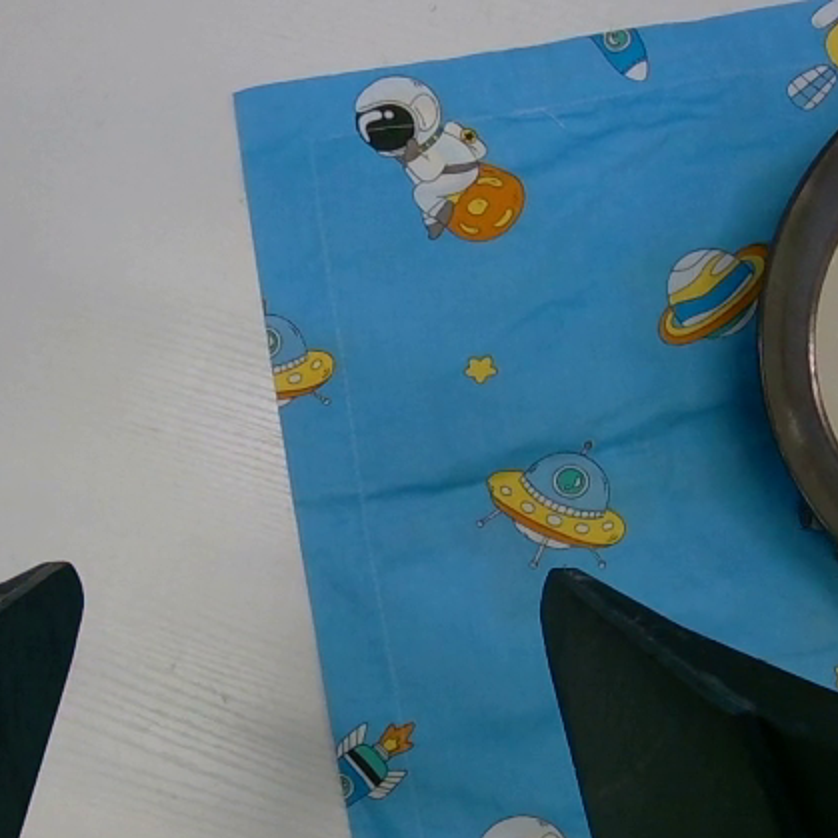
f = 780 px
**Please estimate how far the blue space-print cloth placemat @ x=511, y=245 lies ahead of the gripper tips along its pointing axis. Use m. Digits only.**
0.203

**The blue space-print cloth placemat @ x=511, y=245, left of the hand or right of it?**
right

